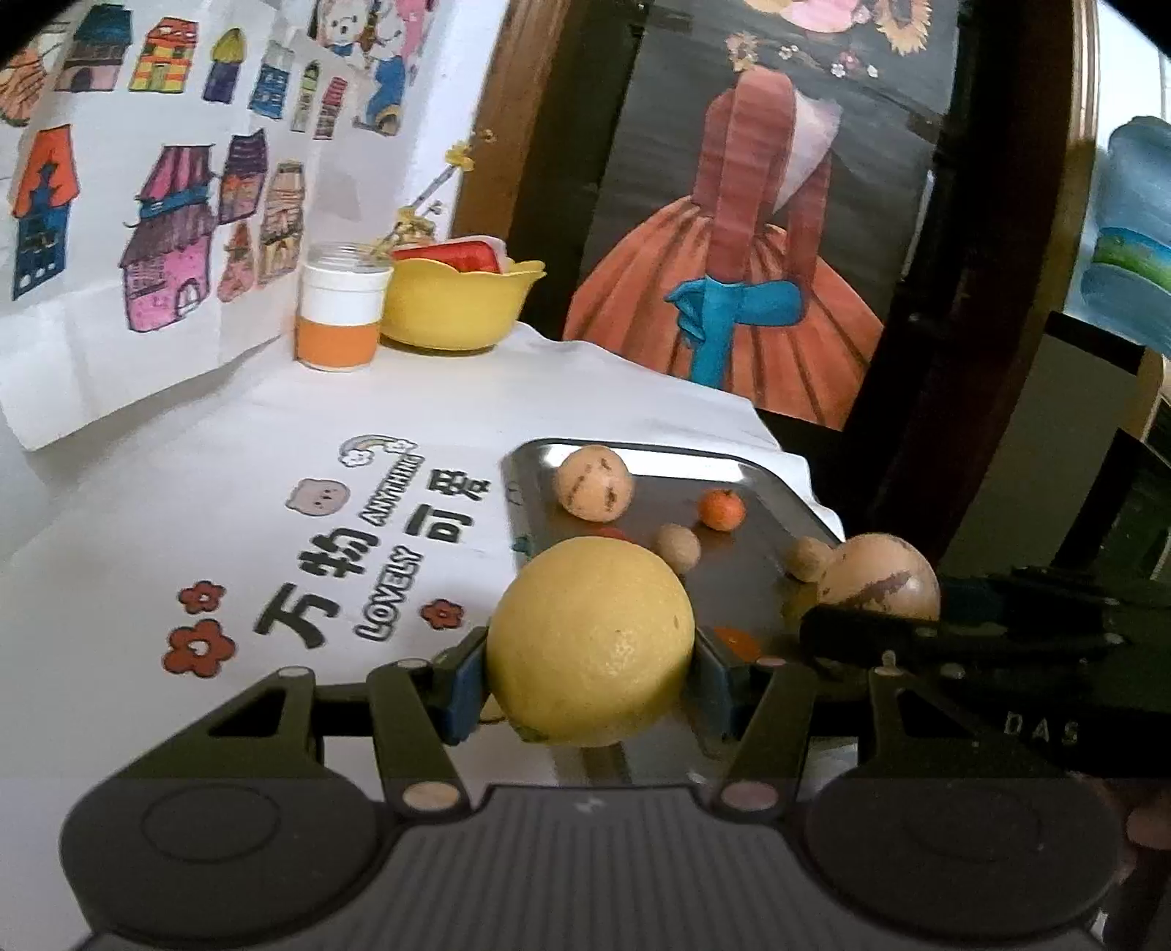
Where, left or right, would the jar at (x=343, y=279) be in a left-right mirrored copy of the picture?
Answer: Right
One statement says the jar is right of the image centre; another says it is left. Which should be accepted, the first or the second?
Answer: The second
